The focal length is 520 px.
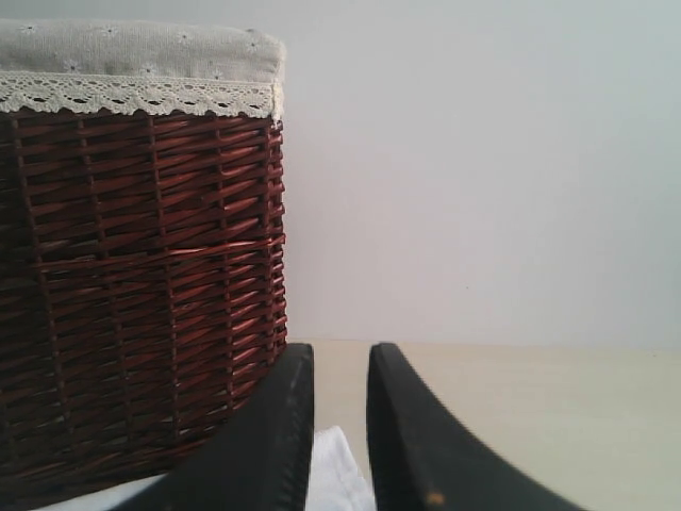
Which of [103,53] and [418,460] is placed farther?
[103,53]

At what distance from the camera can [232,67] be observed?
1.082ft

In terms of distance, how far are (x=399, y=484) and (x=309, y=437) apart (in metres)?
0.032

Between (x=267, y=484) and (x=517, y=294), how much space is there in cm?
60.5

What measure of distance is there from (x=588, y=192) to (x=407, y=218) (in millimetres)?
199

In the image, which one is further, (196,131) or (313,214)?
(313,214)

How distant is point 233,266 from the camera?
14.57 inches

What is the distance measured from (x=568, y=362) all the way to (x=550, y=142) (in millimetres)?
254

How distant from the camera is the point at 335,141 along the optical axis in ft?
1.894

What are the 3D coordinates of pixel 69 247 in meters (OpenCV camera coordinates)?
(-0.164, 0.009, 0.324)

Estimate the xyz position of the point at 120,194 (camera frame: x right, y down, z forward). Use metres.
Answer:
(-0.133, -0.023, 0.324)

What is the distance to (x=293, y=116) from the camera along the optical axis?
1.872 feet

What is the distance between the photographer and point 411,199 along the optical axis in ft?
1.952

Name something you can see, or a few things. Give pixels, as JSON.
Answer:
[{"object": "shirt", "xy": [334, 468]}]

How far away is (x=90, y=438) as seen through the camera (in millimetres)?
366

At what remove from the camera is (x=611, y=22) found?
1.707 feet

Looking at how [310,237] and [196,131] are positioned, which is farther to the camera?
[310,237]

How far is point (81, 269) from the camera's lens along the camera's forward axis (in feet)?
1.083
